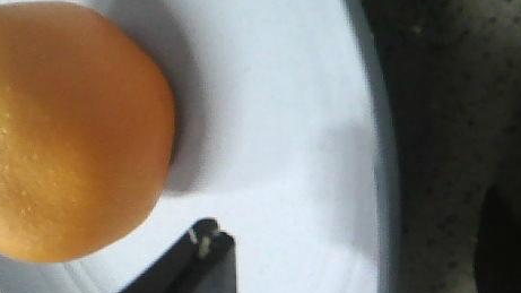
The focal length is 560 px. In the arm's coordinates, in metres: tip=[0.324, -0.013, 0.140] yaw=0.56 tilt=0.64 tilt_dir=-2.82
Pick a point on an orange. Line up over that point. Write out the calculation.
Orange: pixel (78, 109)
Going straight down, the gripper lands at: (421, 211)
Gap right in the picture ≈ -0.075 m
Gap up in the picture ≈ 0.027 m
Picture right, in the arm's axes = (cos(yaw), sin(yaw)) = (cos(0.56), sin(0.56)) = (0.847, 0.531)
Picture up, in the arm's axes = (-sin(yaw), cos(yaw)) = (-0.531, 0.847)
Move = gap right × picture right + gap up × picture up = -0.075 × (0.847, 0.531) + 0.027 × (-0.531, 0.847) = (-0.078, -0.017) m
Goal = tip + move = (0.324, -0.013) + (-0.078, -0.017) = (0.246, -0.030) m
Length of the move = √((-0.078)² + (-0.017)²) = 0.080 m
Already lined up (within 0.02 m)? 0.080 ≥ 0.02, so no
